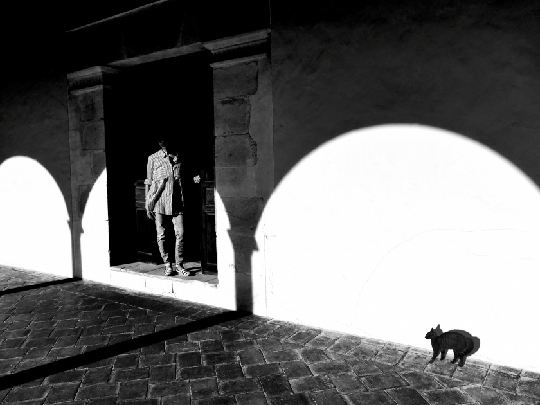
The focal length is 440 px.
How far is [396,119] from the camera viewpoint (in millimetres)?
3518

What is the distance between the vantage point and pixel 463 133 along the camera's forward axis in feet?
10.7

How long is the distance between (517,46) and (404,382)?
2.44 metres

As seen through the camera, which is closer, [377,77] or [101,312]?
[377,77]

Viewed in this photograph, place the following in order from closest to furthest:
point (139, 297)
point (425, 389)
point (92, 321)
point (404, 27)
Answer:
1. point (425, 389)
2. point (404, 27)
3. point (92, 321)
4. point (139, 297)

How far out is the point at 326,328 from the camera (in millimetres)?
3988

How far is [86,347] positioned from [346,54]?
3.28 metres

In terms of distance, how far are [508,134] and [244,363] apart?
2.53m

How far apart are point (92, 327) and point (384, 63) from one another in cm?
348

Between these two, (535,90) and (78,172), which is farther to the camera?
(78,172)

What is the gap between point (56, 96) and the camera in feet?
19.3

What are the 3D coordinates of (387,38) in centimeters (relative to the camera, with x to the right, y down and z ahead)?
(94, -131, 350)

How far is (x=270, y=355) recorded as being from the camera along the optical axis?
3.44m

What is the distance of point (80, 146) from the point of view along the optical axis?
18.8 ft

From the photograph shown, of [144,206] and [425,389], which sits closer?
[425,389]

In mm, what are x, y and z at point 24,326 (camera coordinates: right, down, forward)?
(-2348, 1181, 4162)

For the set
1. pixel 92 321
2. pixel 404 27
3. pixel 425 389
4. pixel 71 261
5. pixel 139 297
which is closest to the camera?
pixel 425 389

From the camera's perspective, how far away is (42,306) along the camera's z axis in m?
4.74

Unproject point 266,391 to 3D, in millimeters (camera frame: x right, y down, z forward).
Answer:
(-24, 1237, 2891)

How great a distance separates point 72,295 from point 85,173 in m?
1.59

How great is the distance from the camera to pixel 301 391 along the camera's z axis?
2.88 meters

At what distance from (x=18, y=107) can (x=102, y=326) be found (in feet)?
13.1

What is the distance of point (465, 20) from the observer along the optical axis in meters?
3.22
